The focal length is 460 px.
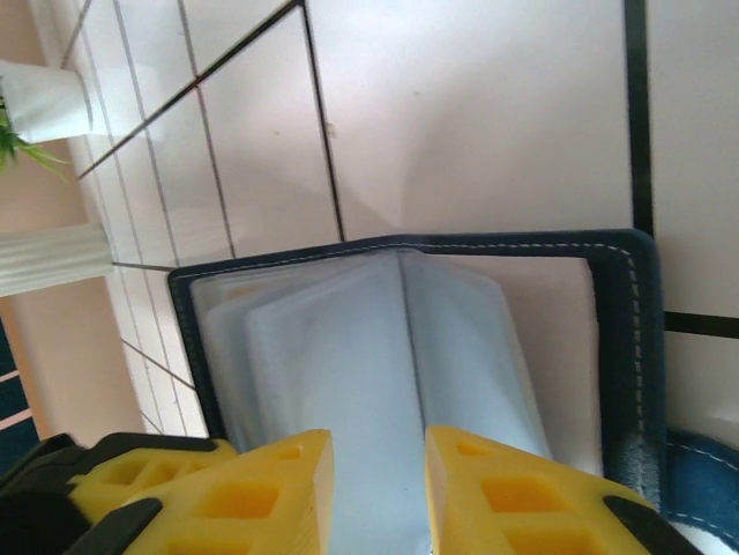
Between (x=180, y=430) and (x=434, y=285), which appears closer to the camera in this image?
(x=434, y=285)

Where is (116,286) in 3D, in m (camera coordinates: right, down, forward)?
(-0.290, 0.004, 0.519)

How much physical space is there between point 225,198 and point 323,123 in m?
0.10

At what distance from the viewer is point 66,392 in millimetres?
601

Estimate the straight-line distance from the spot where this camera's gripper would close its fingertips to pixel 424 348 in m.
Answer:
0.06

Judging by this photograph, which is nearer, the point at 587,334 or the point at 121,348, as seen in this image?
the point at 587,334

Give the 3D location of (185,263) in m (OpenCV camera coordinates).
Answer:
(-0.125, -0.013, 0.308)

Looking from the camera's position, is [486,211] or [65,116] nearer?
[486,211]

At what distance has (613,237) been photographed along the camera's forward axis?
0.09 metres

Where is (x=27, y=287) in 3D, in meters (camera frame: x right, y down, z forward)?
(-0.340, 0.005, 0.448)

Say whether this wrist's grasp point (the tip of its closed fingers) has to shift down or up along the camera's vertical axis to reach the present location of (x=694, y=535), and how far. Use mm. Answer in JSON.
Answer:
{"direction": "down", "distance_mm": 19}

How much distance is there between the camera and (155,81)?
0.881ft

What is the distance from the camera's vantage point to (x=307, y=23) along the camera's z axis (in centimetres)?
15.1

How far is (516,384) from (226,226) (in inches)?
6.85

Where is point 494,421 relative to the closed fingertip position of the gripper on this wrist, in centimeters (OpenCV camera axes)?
(3.4, 0.6, 3.9)

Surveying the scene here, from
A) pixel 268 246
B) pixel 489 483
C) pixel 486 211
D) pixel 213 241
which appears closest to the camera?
pixel 489 483

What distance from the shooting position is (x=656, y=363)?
93mm

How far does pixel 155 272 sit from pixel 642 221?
0.36 metres

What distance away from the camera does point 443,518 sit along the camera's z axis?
73 mm

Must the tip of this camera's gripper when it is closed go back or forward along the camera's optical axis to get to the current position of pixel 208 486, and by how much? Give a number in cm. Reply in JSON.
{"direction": "back", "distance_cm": 2.5}

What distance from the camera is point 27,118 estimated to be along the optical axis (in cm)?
36.3

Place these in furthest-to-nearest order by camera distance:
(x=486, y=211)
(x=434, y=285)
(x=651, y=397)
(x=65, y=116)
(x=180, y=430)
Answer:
(x=180, y=430)
(x=65, y=116)
(x=434, y=285)
(x=486, y=211)
(x=651, y=397)

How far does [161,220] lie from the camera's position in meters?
0.32

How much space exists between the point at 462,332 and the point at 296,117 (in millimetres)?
99

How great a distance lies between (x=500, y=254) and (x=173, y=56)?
216 millimetres

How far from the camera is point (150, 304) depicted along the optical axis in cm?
41.0

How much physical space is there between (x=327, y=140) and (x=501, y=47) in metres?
0.07
